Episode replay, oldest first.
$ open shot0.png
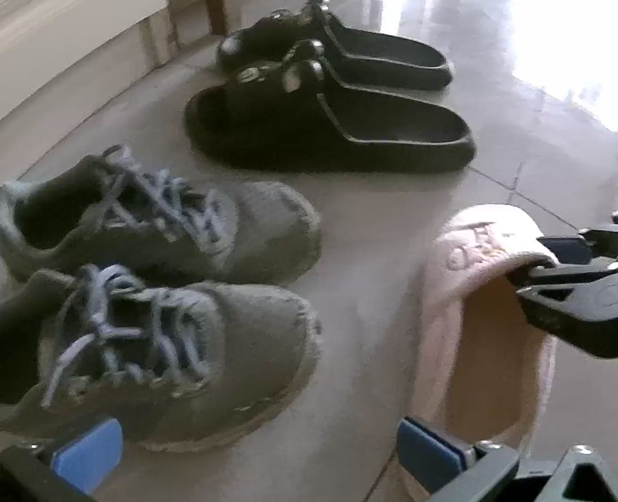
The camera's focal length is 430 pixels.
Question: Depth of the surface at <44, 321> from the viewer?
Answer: 206 mm

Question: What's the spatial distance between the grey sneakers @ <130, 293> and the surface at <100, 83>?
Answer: 320 mm

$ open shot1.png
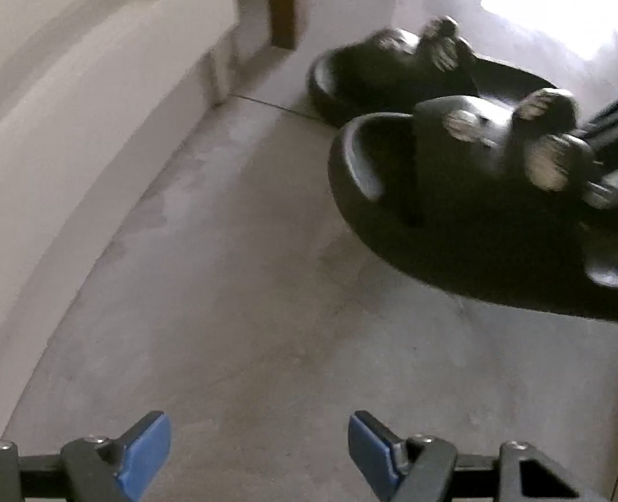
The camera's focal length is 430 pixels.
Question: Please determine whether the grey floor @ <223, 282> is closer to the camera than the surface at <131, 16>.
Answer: no

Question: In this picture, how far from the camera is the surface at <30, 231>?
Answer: 170 mm

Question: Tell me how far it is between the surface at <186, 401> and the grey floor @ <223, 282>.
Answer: 85 mm

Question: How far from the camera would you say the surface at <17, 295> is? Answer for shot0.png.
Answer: 205 mm

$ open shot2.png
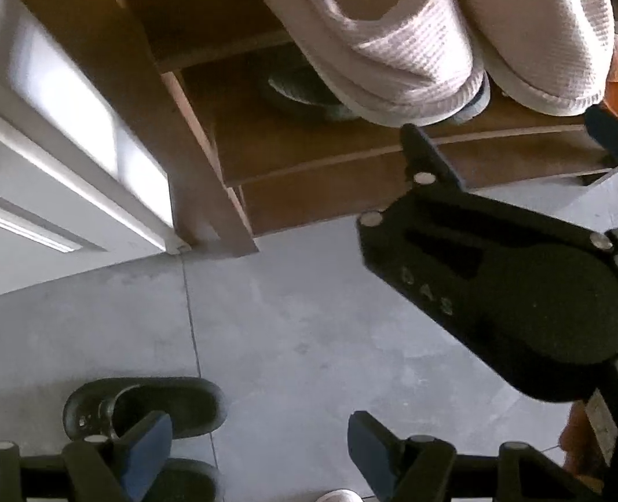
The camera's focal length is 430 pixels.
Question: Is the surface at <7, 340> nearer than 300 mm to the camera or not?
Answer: no

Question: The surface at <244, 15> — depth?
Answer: 203 mm

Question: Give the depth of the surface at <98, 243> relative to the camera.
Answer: 470 mm

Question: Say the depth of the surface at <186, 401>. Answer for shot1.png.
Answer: 252 mm

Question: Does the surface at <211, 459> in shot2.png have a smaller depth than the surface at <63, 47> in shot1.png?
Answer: no

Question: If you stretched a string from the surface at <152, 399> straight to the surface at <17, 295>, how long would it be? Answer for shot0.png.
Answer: 101 mm

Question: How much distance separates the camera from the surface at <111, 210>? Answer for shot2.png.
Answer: 401 mm

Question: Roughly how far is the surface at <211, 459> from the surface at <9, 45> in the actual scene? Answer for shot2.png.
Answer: 578 mm

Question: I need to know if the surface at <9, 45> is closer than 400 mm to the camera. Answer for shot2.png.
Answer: yes

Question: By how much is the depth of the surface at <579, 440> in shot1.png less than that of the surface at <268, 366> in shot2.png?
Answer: 341 mm

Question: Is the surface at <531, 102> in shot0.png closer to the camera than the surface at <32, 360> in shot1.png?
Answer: no

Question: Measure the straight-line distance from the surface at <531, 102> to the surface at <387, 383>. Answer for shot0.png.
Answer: 411 mm

